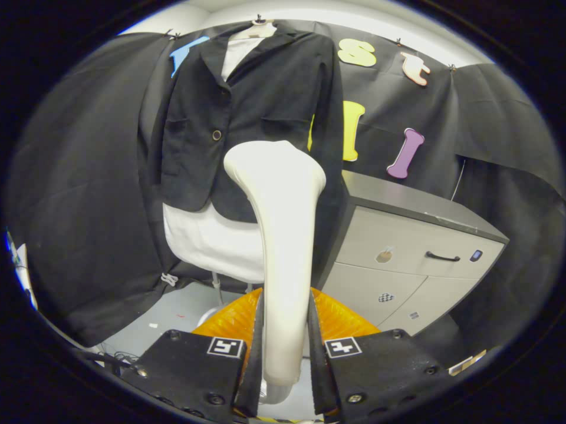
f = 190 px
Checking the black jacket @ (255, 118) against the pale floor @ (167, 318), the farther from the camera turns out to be the pale floor.
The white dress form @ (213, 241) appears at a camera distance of 45cm.
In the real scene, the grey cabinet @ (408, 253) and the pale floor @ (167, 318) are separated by 147cm, point to point.
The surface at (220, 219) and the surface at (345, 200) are 28cm apart.
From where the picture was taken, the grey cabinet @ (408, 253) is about 34cm away.
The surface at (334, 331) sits 8cm from the camera.
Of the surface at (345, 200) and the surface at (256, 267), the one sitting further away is the surface at (256, 267).
